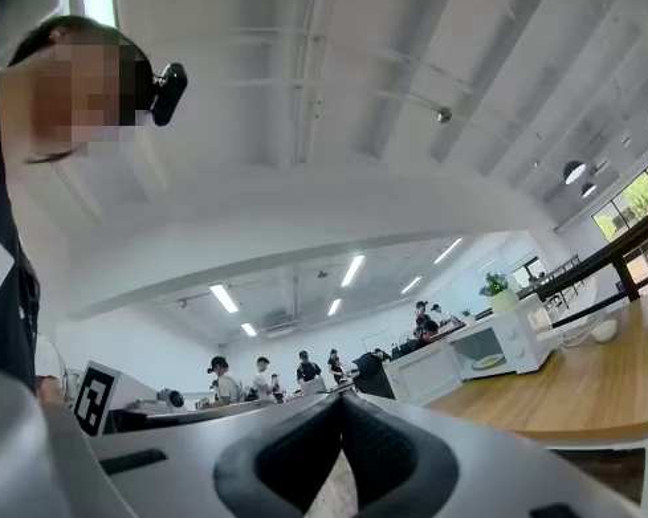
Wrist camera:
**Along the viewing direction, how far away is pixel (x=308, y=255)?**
Approx. 6.3 ft.

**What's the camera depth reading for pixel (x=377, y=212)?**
Approx. 7.4 ft.

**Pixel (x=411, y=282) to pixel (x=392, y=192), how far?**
Approx. 12.5 ft.

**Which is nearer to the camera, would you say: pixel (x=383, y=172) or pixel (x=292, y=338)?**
Pixel (x=383, y=172).

